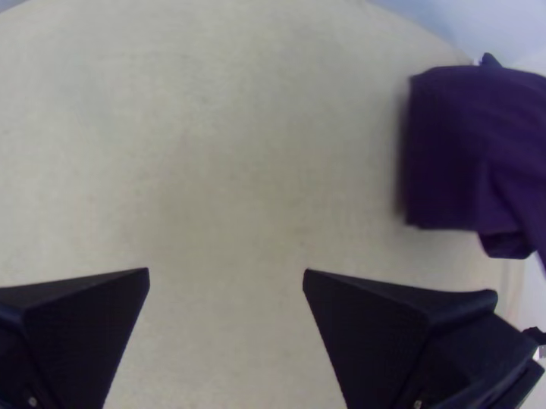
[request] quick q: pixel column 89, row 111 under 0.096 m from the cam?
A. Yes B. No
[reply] B
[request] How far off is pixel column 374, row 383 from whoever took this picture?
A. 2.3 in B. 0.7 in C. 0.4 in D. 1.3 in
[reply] A
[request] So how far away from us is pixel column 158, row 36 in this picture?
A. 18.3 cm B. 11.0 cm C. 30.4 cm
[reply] A
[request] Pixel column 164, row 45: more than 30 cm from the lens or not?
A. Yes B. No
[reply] B
